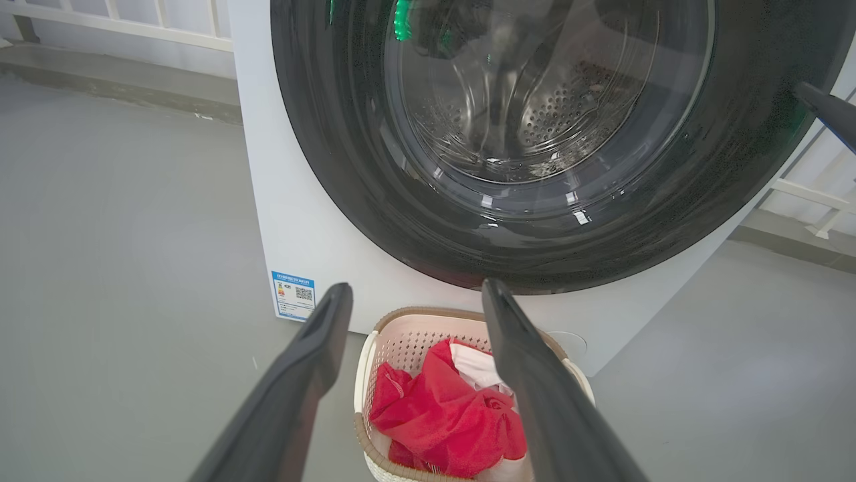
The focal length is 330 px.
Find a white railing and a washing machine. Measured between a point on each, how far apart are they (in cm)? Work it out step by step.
White railing: at (93, 21), depth ≈ 107.9 cm
Washing machine: at (456, 149), depth ≈ 40.1 cm
Difference in the image plane ≈ 145.1 cm
Depth difference = 107.9 − 40.1 = 67.8 cm
Total distance = √(difference in the image plane² + depth difference²) = √(145.1² + 67.8²) = 160.2 cm
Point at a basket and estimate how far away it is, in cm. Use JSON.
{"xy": [411, 329], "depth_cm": 50.5}
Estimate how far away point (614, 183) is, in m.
0.388
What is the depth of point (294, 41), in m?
0.278
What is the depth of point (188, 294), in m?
0.557
